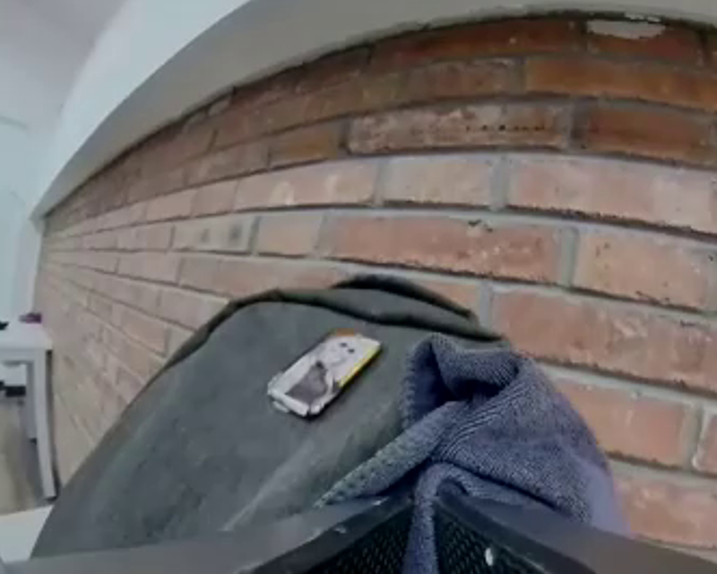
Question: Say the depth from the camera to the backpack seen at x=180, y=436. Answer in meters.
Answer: Around 0.169 meters

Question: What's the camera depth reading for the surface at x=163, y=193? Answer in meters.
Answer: Around 0.637 meters

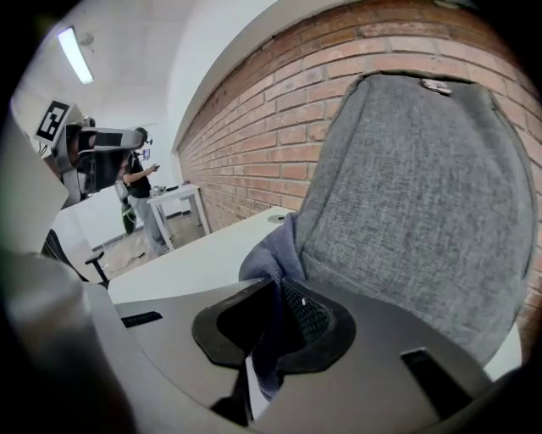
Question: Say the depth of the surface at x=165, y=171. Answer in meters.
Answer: Around 2.169 meters

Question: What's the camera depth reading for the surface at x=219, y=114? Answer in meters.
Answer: Around 0.628 meters

